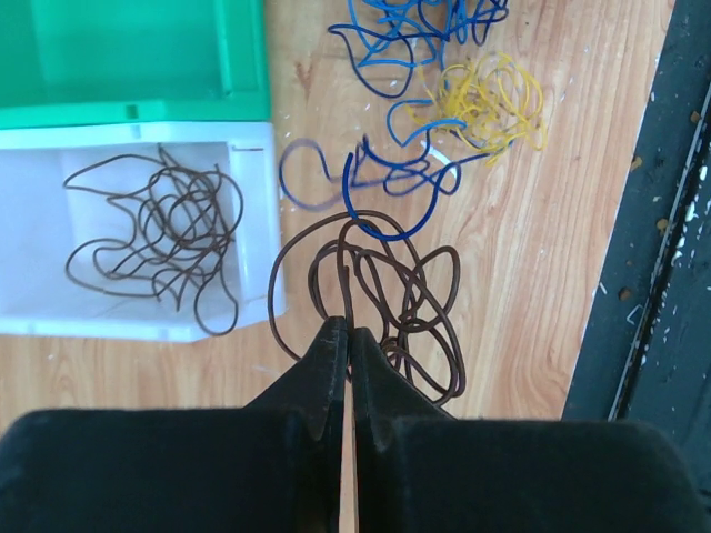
point-to-point distance the surface at (83, 309)–the surface at (131, 191): 8.6 cm.
depth at the surface at (131, 191): 32.9 cm.
the surface at (333, 124) z-depth: 30.6 cm.
the surface at (438, 191) z distance from camera: 30.5 cm.
the surface at (208, 281) camera depth: 33.3 cm.
the surface at (83, 309) camera distance: 29.7 cm.
3D distance between the surface at (208, 281) and the surface at (333, 124): 13.7 cm.
